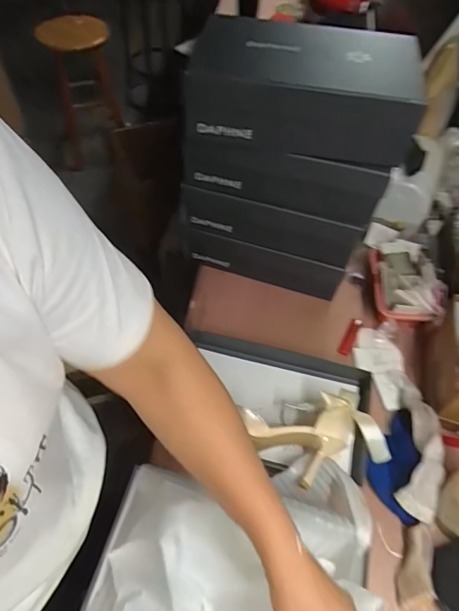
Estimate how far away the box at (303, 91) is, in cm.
59.6
